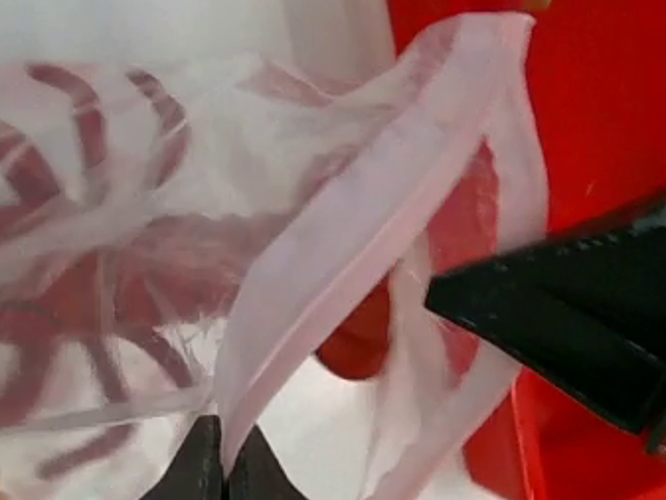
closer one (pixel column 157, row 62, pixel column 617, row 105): pixel column 157, row 62
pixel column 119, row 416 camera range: 34.5 centimetres
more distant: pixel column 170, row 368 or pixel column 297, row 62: pixel column 297, row 62
